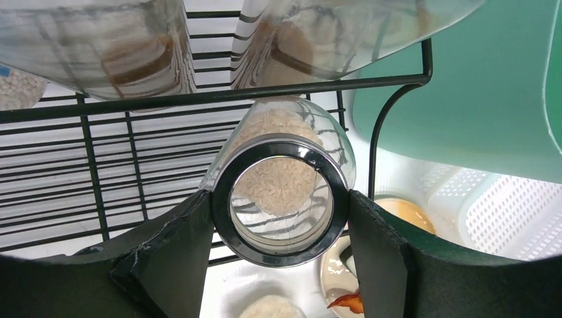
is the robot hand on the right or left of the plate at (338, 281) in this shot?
Left.

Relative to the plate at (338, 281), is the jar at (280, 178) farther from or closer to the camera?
Closer.

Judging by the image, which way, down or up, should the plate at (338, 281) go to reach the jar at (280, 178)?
Up.

